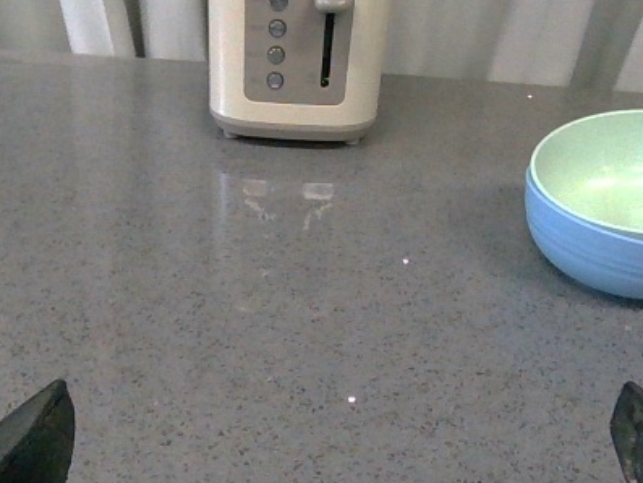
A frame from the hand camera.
Prompt: Can you estimate how far the point at x=91, y=78 is from the point at x=488, y=161?
[A] 280 millimetres [B] 455 millimetres [C] 738 millimetres [D] 1198 millimetres
Response: [B]

Prompt: what is distance of the point at x=488, y=161 to the camera
[A] 144 millimetres [B] 599 millimetres [C] 293 millimetres
Response: [B]

Prompt: I'm trying to figure out how much farther back the point at x=91, y=78 is than the point at x=632, y=117. Any idea?
[A] 204 millimetres [B] 292 millimetres
Response: [B]

